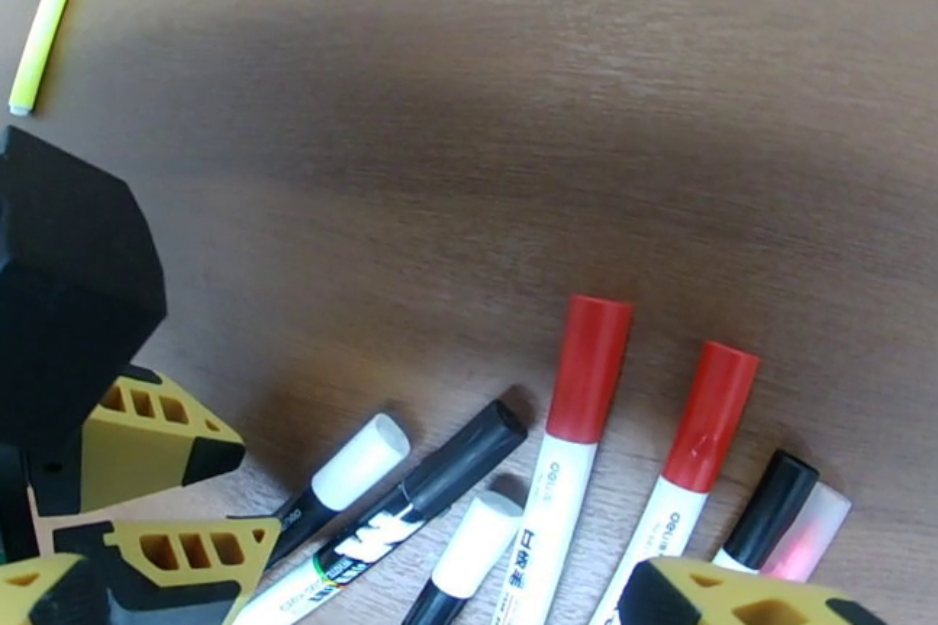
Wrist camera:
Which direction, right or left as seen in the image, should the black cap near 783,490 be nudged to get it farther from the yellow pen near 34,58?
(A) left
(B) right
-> (B) right
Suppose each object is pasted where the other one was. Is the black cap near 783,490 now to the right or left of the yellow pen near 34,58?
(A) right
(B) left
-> (B) left
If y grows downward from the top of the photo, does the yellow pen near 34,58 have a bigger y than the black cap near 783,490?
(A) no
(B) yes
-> (A) no
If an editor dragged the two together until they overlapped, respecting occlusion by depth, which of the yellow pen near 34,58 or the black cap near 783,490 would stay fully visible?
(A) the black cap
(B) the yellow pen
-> (A) the black cap
